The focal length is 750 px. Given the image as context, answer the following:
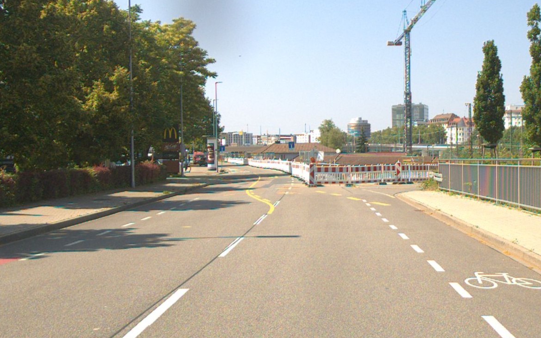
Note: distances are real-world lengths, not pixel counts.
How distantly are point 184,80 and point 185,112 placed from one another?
2.77m

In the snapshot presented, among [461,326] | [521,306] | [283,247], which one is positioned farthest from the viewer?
[283,247]

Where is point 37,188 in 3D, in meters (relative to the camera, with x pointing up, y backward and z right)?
(-0.61, -25.71, -7.70)

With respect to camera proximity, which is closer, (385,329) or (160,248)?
(385,329)

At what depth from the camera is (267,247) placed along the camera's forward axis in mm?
13265

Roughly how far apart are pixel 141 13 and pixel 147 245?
141ft

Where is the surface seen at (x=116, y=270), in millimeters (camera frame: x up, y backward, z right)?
(-1392, -11086, -2210)

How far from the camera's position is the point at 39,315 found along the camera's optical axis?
797 cm

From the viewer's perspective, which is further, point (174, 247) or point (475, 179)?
point (475, 179)

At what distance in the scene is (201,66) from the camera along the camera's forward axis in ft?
234

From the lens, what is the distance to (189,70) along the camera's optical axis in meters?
67.3

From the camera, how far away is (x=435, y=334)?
657 cm

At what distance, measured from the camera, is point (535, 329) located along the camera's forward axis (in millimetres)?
6725

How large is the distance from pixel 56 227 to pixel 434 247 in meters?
9.56

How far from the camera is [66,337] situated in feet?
22.2

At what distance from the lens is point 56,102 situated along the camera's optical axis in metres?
29.4

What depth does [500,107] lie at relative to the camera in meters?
31.1

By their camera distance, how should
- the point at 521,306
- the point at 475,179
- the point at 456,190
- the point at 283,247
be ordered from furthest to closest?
the point at 456,190 → the point at 475,179 → the point at 283,247 → the point at 521,306

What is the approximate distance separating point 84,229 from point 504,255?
1050 centimetres

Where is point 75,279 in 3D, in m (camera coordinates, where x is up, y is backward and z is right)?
(-1.40, -10.27, -2.58)

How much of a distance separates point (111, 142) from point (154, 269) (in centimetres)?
2679

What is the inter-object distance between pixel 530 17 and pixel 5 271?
19.0 metres

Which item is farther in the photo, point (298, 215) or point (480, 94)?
point (480, 94)
